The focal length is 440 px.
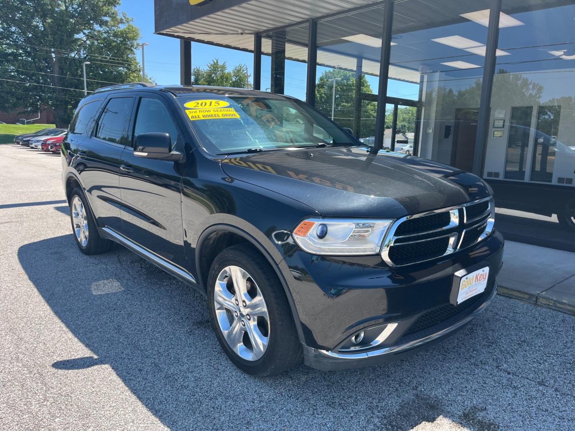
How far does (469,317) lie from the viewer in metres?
2.65

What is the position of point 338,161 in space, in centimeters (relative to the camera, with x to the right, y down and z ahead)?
(35, -37, 304)

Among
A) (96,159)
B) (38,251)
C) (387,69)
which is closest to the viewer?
(96,159)

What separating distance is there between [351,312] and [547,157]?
5.94 m

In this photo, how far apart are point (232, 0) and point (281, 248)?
24.8ft

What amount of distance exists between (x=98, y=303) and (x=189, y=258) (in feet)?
4.23

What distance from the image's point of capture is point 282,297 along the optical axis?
239 cm

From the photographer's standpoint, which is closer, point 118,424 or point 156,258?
point 118,424

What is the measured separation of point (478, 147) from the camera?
645 centimetres

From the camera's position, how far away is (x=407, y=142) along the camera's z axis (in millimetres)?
8484

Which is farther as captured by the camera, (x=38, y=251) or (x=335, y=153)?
(x=38, y=251)

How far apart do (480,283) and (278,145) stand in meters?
1.76

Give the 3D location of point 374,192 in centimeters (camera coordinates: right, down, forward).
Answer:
(48, -12, 240)

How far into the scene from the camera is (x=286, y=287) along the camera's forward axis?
91.6 inches

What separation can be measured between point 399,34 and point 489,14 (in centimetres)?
187

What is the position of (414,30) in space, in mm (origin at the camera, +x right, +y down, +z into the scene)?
(2289, -3335, 7910)

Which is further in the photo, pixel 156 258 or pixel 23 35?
pixel 23 35

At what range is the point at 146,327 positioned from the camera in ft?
11.2

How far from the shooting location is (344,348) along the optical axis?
7.41ft

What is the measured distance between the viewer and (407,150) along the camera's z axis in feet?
27.8

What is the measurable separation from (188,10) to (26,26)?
4116 centimetres

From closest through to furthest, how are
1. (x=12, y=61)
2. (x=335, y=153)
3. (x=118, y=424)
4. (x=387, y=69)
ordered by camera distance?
(x=118, y=424) → (x=335, y=153) → (x=387, y=69) → (x=12, y=61)

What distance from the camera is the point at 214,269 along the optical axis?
9.29ft
